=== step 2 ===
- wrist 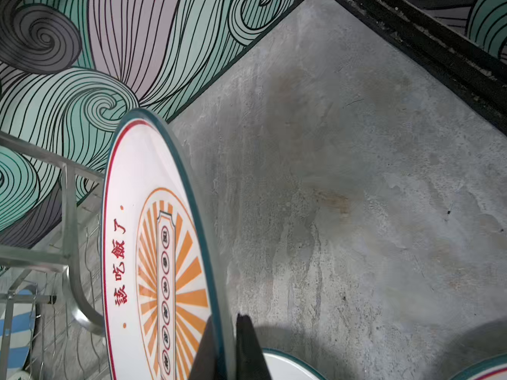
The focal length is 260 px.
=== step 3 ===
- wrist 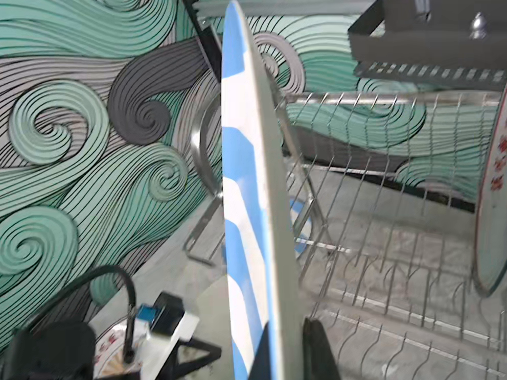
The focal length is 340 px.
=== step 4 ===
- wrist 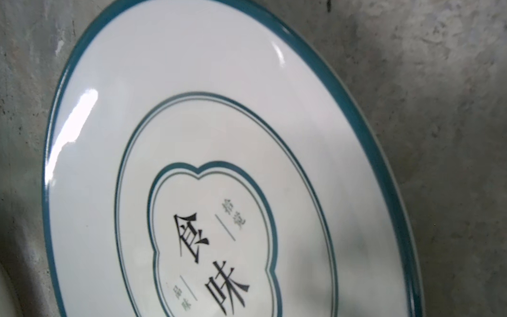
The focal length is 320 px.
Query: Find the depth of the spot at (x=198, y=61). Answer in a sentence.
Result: The spot at (x=198, y=61) is at a depth of 13.2 cm.
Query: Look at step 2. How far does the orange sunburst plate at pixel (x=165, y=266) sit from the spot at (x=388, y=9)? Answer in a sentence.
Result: Between the spot at (x=388, y=9) and the orange sunburst plate at pixel (x=165, y=266), the distance is 41.6 cm.
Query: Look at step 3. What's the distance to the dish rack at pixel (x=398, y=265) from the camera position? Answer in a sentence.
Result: Relative to the camera, the dish rack at pixel (x=398, y=265) sits at a depth of 61.0 cm.
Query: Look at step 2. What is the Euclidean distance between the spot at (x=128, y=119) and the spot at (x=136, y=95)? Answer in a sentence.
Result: The spot at (x=128, y=119) and the spot at (x=136, y=95) sit about 40.4 cm from each other.
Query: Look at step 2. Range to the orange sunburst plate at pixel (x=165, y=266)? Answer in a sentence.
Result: The distance between the lens and the orange sunburst plate at pixel (x=165, y=266) is 15.2 cm.
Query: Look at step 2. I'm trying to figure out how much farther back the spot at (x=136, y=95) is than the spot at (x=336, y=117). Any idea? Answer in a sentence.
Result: The extra depth of the spot at (x=136, y=95) over the spot at (x=336, y=117) is 16.2 cm.
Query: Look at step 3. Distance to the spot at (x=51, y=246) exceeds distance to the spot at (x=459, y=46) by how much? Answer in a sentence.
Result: How much farther the spot at (x=51, y=246) is than the spot at (x=459, y=46) from the camera: 43.4 cm.
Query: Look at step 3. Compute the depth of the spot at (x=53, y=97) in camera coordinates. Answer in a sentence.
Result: In camera coordinates, the spot at (x=53, y=97) has a depth of 68.1 cm.
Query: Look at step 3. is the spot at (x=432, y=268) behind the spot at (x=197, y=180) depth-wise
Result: No
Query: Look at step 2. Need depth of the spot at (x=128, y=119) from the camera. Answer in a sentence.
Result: The distance from the camera to the spot at (x=128, y=119) is 14.6 cm.
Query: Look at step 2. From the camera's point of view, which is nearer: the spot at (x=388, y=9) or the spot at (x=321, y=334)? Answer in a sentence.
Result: Of the spot at (x=388, y=9) and the spot at (x=321, y=334), the camera is closer to the spot at (x=321, y=334).
